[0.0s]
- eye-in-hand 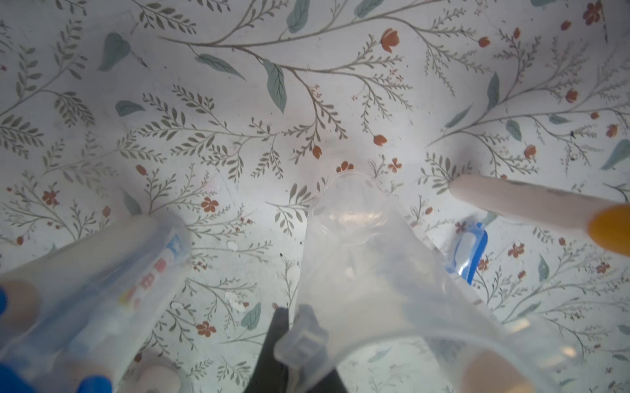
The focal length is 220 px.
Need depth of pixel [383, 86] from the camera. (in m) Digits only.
0.182
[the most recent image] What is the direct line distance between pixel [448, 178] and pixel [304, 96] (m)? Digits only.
0.147
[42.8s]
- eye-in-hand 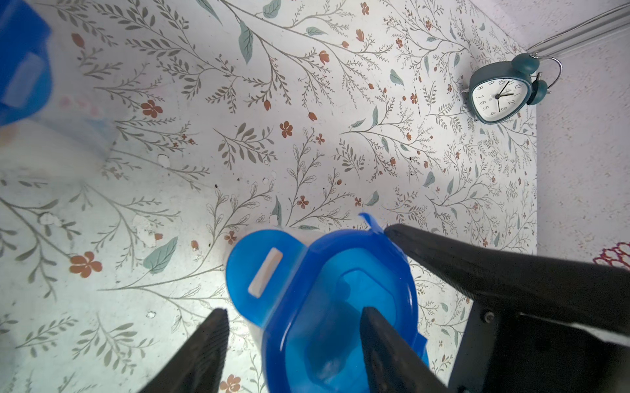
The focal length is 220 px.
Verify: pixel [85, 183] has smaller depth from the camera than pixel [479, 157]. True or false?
True
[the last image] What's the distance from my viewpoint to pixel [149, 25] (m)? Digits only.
0.188
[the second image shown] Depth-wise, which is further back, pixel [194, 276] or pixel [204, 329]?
pixel [194, 276]
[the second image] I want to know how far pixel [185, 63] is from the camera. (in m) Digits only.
0.199
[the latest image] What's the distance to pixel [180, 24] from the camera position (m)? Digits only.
0.198
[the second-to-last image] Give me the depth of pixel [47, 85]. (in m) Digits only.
0.175
